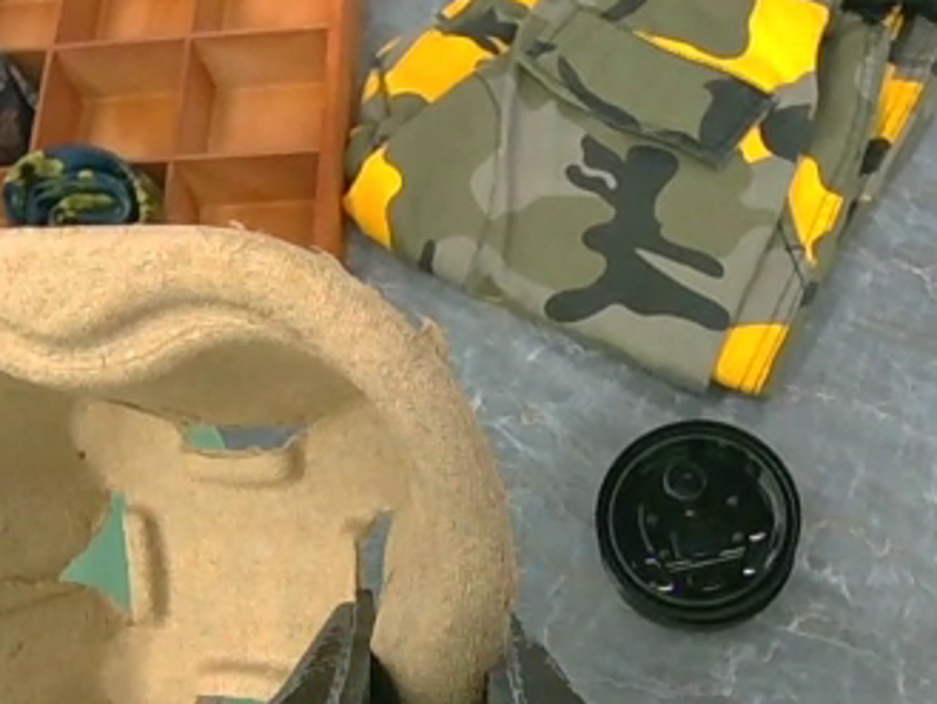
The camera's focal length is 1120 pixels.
Operator: Give me the width of the black lid, please. Tell me briefly.
Robot: About 8.9 centimeters across.
Operator: Quick one: depth of the black lid? Tell me briefly.
Robot: 51.6 centimeters from the camera.
